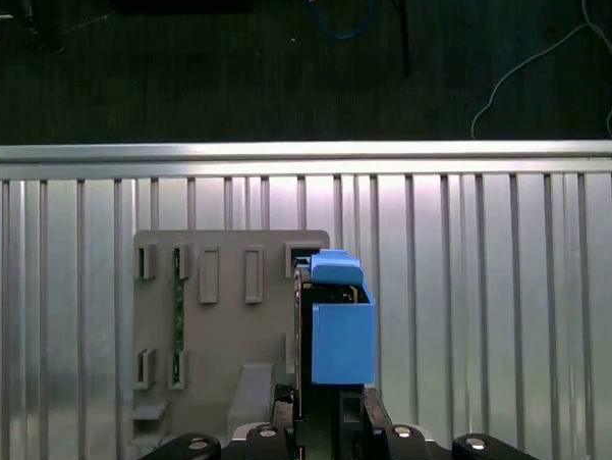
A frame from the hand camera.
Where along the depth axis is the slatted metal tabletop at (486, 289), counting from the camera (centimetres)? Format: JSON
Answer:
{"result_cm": 44.6}
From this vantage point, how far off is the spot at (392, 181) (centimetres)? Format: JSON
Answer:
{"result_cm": 44.4}
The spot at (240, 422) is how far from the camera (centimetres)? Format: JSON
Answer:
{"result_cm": 28.2}
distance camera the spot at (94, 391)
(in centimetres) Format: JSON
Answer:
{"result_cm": 42.2}
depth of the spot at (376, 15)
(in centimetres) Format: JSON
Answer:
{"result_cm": 127.6}
